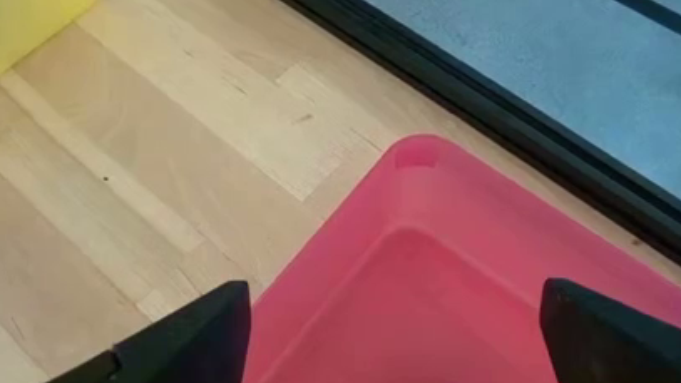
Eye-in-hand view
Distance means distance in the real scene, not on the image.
Between pixel (328, 35) and pixel (62, 306), the distance is 0.214 m.
The direct distance between pixel (563, 42) and pixel (20, 34) works out to 1.242 m.
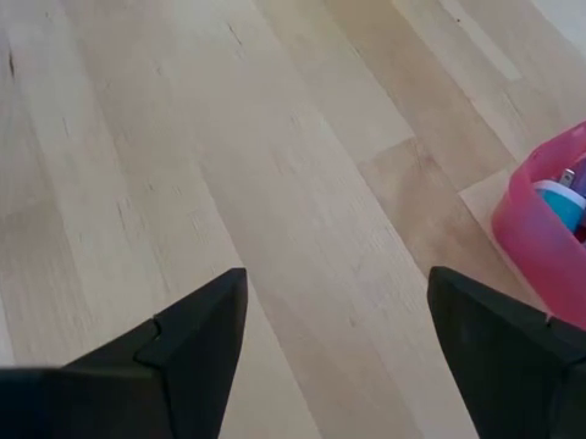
Between pixel (495, 38) and pixel (455, 96), the distance is 0.063 m.
The direct distance between pixel (197, 43) and pixel (497, 283) works out to 0.272 m.
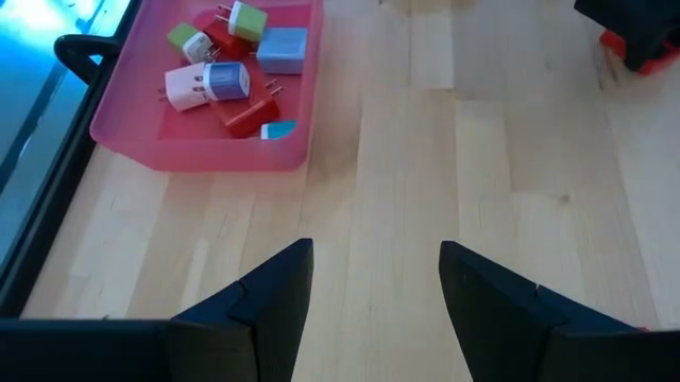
Between pixel (506, 221) and pixel (121, 45), the distance is 0.458 m.
The direct distance between pixel (211, 272) and pixel (564, 82) works out to 0.389 m.
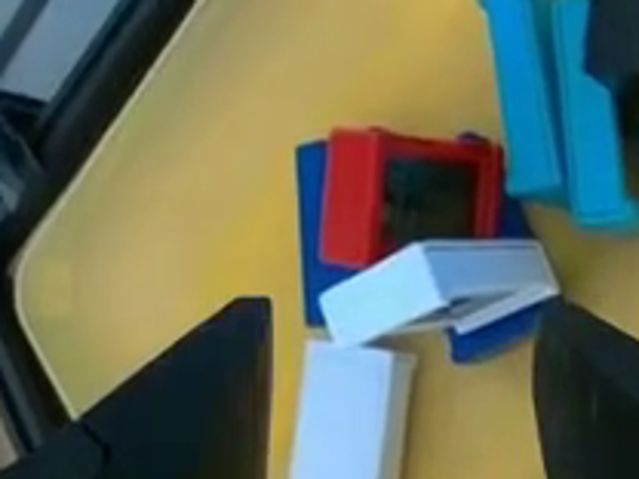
Between pixel (388, 26) and pixel (167, 7), the distance is 0.105 m.
The direct distance between pixel (204, 188) and pixel (96, 345) works out to 0.070 m.
